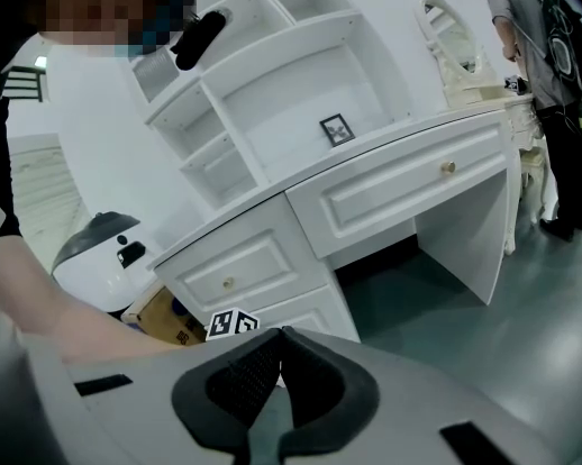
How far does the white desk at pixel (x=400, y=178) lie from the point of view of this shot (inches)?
10.8 in
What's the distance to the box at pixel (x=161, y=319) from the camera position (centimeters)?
40.2 cm
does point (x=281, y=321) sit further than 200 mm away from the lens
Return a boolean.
true
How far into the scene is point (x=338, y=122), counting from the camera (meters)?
0.770 m
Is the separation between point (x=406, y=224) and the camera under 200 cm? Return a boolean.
true
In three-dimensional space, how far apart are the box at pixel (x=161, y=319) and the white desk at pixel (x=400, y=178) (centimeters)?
71.1 cm
